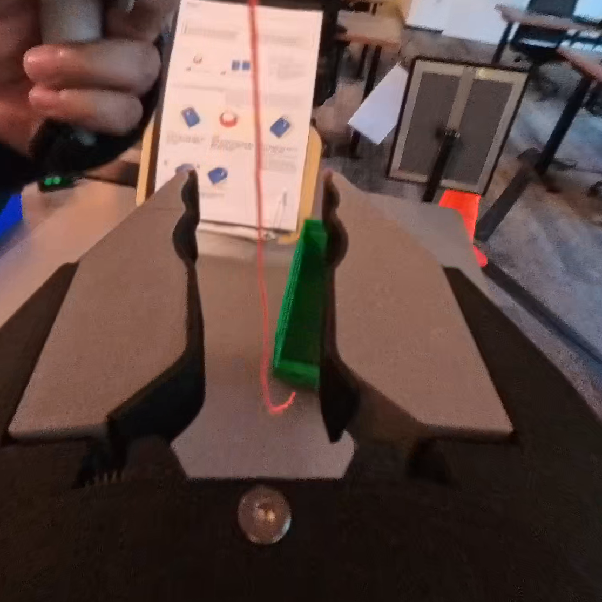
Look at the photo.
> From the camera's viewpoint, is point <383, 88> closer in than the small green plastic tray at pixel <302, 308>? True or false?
False
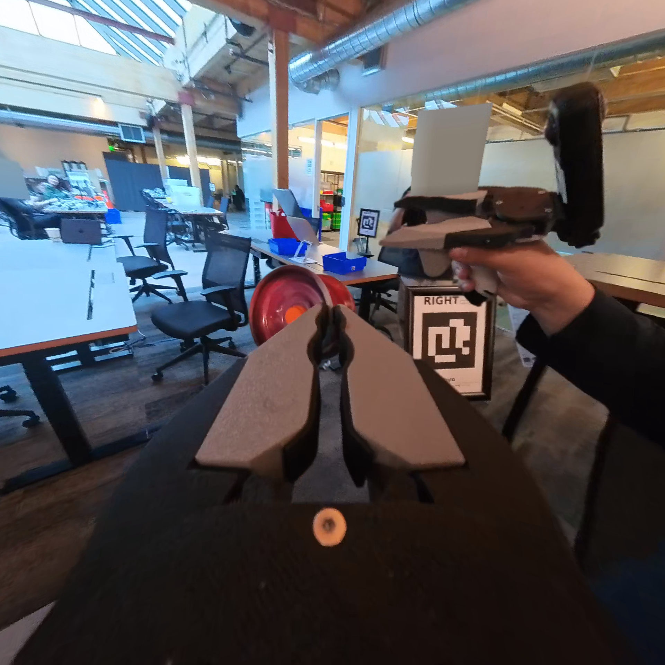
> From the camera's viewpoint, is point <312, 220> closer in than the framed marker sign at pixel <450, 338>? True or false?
False
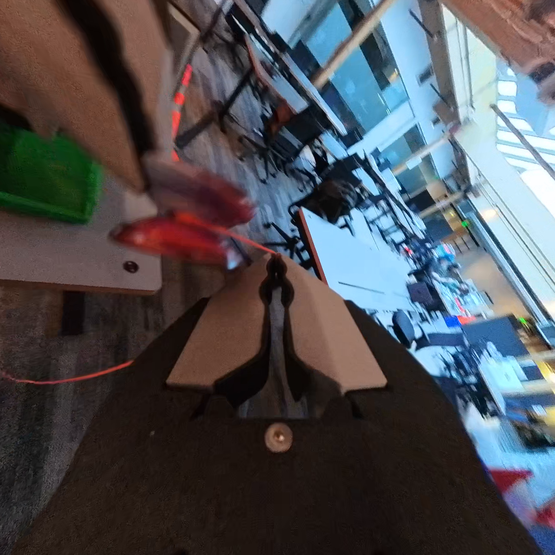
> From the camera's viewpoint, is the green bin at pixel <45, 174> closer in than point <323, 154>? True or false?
True
